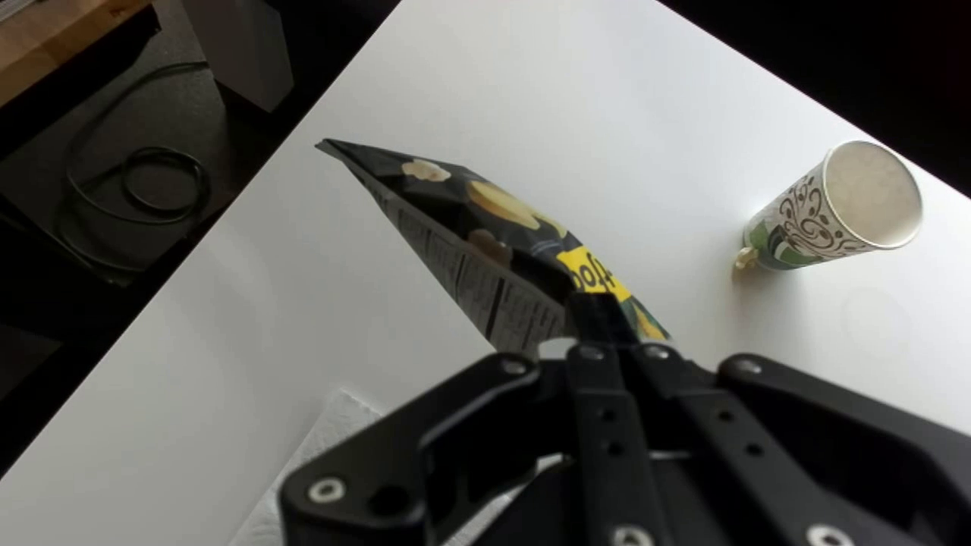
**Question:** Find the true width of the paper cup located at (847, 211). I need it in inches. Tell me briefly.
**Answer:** I'd say 3in.

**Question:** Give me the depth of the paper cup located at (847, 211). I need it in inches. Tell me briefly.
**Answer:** That's 18in.

